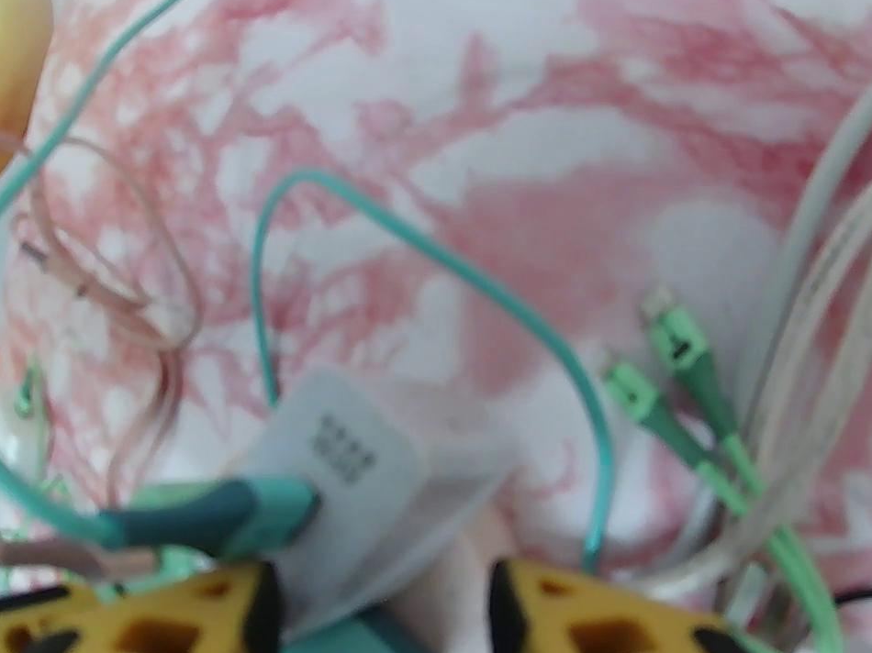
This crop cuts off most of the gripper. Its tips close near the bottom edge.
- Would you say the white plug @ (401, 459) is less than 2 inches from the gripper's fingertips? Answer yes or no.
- Yes
